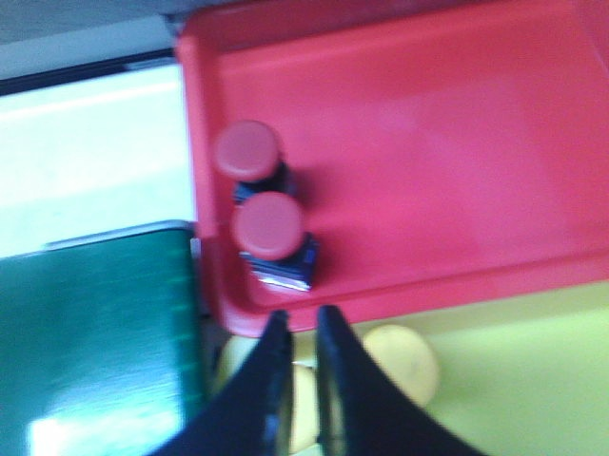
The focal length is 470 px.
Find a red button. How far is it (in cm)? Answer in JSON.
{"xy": [269, 220], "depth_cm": 24.5}
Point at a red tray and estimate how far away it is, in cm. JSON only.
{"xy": [444, 133], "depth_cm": 34.5}
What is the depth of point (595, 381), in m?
0.276
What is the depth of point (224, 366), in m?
0.090
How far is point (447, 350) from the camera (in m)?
0.288
